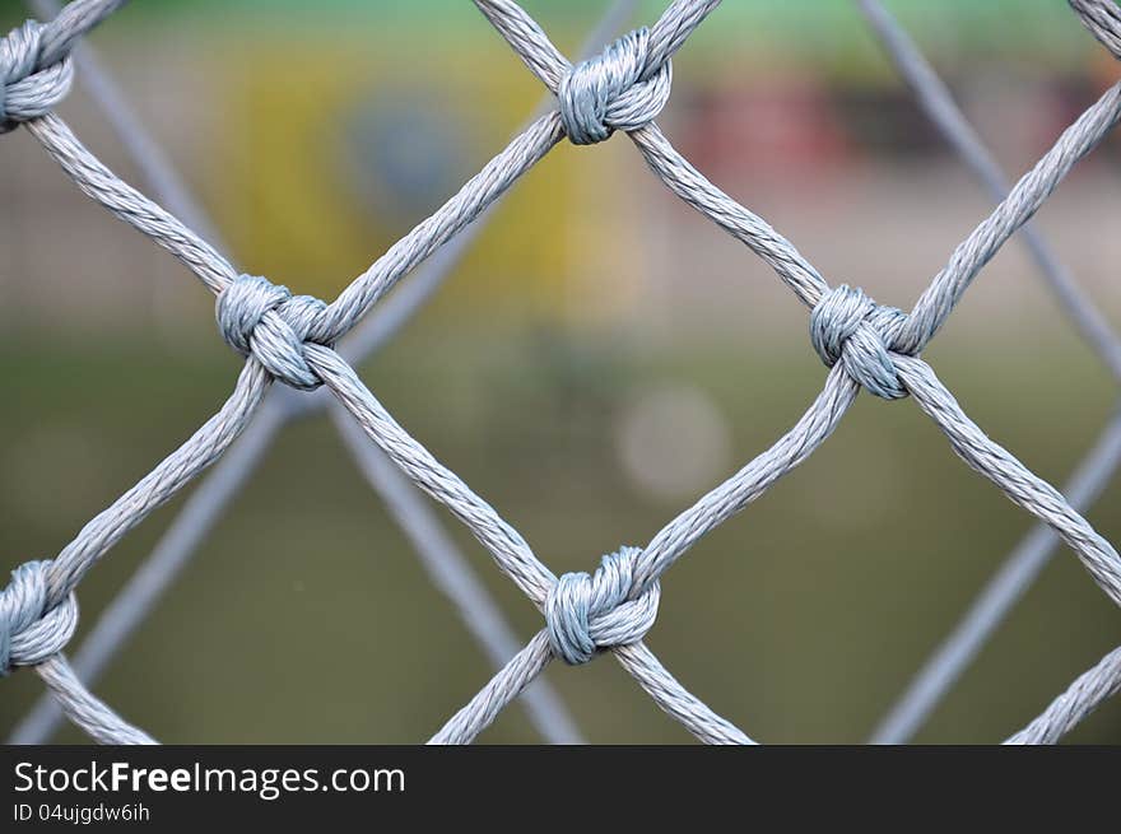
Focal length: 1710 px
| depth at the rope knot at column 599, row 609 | 21cm. |
